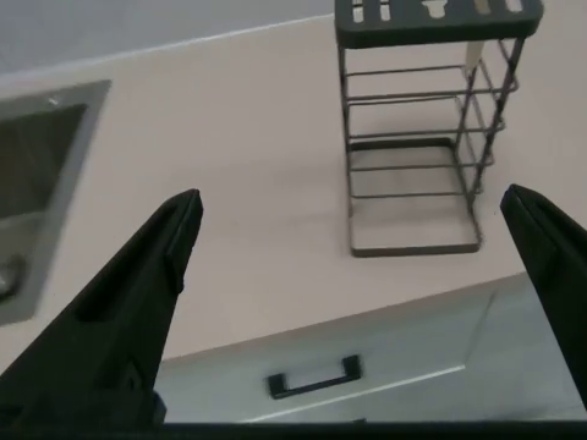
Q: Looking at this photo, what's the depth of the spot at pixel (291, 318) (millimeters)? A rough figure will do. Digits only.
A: 353
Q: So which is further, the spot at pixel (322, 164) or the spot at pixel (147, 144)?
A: spot at pixel (147, 144)
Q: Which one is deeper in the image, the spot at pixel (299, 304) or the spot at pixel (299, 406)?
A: spot at pixel (299, 406)
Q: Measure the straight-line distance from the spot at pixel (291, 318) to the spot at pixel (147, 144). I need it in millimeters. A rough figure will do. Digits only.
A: 339
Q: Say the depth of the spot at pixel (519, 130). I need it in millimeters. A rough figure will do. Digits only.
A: 474
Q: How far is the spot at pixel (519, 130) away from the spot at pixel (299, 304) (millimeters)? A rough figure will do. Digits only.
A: 354
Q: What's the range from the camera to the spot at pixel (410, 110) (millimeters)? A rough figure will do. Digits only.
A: 534
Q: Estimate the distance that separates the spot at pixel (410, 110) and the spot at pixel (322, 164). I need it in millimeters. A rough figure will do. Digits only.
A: 160
